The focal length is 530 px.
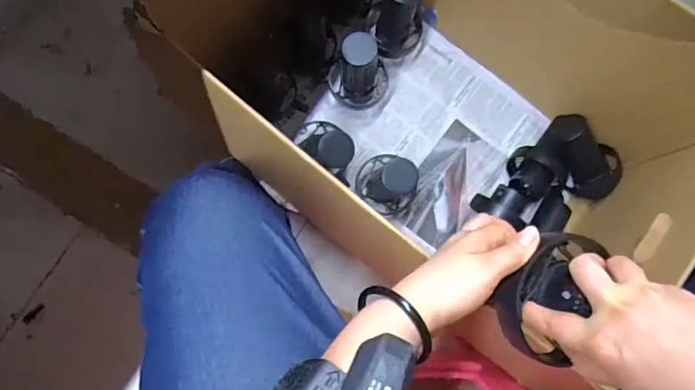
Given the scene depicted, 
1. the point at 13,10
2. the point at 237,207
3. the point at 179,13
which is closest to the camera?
the point at 237,207

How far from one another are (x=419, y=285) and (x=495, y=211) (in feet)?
1.688

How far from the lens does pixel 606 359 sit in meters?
0.311

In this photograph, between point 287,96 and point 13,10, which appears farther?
point 13,10

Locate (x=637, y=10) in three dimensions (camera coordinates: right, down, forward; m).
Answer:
(0.347, -0.221, 0.629)

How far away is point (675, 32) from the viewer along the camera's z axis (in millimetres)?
614

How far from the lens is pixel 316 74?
91.3cm

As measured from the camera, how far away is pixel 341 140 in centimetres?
78.7

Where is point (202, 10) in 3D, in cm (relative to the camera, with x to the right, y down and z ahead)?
(-19.3, -24.6, 72.2)

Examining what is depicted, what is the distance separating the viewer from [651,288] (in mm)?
319

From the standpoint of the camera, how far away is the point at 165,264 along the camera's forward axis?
0.372m

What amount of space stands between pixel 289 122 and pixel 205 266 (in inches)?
23.34

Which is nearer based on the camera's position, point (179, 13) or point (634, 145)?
point (179, 13)

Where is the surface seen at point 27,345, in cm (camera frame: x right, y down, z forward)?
(-51.8, 24.5, 87.8)

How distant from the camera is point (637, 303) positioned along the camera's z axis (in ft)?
1.027

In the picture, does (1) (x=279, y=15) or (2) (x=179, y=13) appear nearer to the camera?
(2) (x=179, y=13)

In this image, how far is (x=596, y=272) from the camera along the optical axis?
336 mm

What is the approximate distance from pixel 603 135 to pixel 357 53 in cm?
44.6

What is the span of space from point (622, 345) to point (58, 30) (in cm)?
99.9

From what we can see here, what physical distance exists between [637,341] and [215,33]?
0.637 meters

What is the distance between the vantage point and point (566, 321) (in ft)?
1.120

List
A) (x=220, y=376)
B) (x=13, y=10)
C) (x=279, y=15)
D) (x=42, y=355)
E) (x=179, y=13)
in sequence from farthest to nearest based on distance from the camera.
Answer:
1. (x=13, y=10)
2. (x=42, y=355)
3. (x=279, y=15)
4. (x=179, y=13)
5. (x=220, y=376)

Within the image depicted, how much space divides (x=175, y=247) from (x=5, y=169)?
695 millimetres
